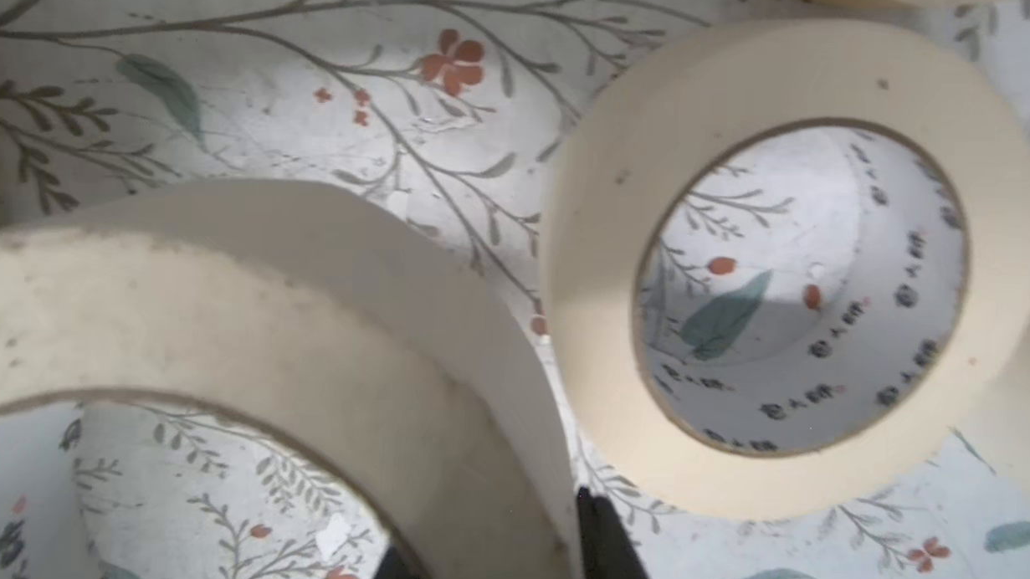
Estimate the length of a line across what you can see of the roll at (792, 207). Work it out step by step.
Actual span ≈ 11.8 cm
Edge pixels: (787, 22), (801, 512)
Span in the image = √((801 - 787)² + (512 - 22)²) = 490 px
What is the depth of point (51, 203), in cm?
15.1
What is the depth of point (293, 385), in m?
0.06
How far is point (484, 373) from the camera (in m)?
0.07
